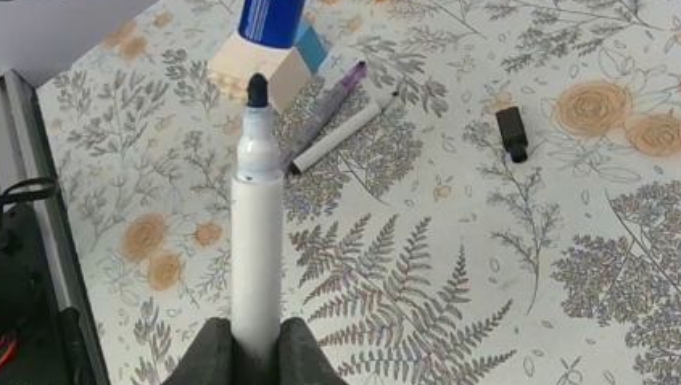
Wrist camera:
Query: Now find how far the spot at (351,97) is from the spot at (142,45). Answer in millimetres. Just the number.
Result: 242
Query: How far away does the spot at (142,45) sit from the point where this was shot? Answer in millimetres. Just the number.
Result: 627
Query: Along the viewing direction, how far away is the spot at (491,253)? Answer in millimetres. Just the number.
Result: 386
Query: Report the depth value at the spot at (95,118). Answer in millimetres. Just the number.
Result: 593
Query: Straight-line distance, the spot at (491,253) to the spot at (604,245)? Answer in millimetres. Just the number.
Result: 55
